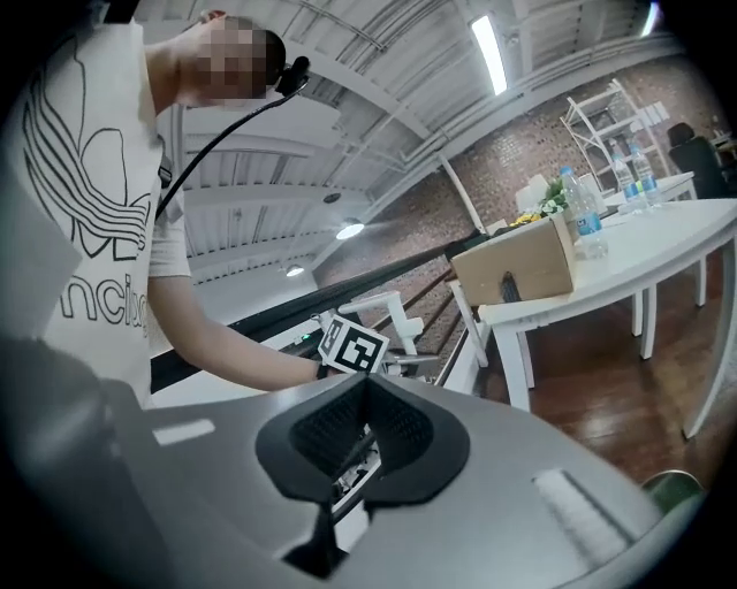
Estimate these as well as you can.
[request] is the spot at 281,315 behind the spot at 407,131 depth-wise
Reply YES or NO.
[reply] NO.
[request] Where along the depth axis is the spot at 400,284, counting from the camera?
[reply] 3.58 m.
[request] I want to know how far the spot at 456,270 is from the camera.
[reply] 0.40 m.
